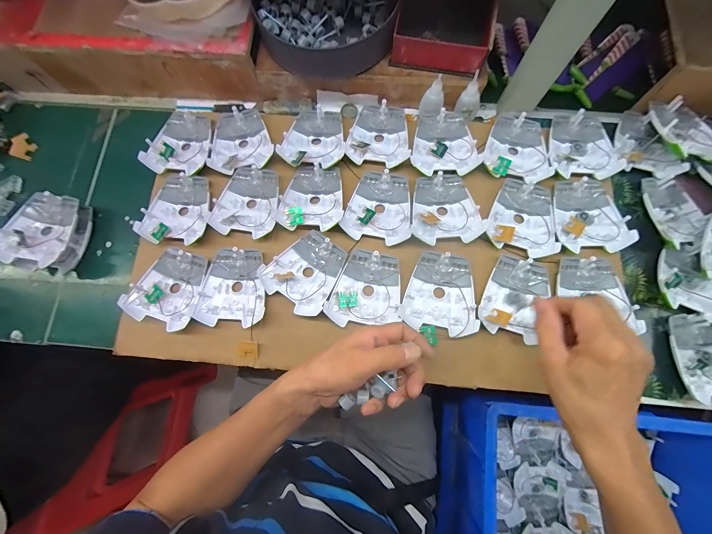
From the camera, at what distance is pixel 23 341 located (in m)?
0.436

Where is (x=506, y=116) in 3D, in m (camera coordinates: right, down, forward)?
(0.235, -0.235, 0.474)

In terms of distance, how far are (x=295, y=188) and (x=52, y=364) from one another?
1.931 ft

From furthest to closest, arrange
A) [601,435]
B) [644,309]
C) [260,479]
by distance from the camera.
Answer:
[644,309] > [260,479] > [601,435]

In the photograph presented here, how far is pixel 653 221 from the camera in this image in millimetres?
423

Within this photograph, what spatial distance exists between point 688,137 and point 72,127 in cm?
93.9

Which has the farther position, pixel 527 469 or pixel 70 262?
pixel 527 469

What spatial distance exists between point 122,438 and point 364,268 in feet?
3.464

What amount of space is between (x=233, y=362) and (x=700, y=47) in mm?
759

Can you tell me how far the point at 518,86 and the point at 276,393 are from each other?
51.6 centimetres

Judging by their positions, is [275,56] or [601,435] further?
[275,56]

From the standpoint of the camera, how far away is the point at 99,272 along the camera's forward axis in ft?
1.508

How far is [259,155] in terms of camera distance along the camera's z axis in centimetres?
46.4

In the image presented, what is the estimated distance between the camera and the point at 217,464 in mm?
321

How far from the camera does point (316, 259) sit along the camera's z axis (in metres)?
0.435

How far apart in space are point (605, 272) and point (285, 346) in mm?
451

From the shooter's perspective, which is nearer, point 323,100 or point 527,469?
point 323,100

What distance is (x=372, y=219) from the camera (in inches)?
17.62

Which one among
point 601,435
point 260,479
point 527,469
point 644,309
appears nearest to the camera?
point 601,435

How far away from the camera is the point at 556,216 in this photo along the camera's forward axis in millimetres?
432

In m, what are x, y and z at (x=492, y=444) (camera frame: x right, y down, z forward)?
(0.197, 0.257, 0.439)

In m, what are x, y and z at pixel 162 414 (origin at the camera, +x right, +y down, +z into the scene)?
(-0.664, 0.507, 1.041)

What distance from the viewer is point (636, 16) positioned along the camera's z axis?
1.600 ft
